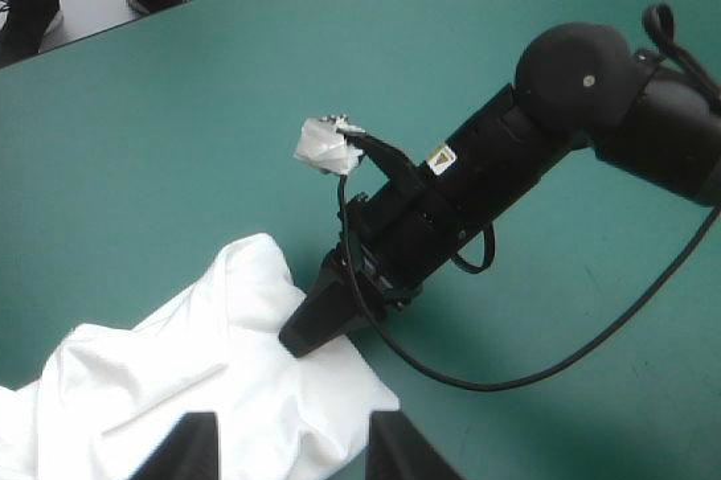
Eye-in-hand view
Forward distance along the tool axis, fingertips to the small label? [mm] 264 mm.
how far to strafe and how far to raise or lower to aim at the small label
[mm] Right by 85 mm, up by 9 mm.
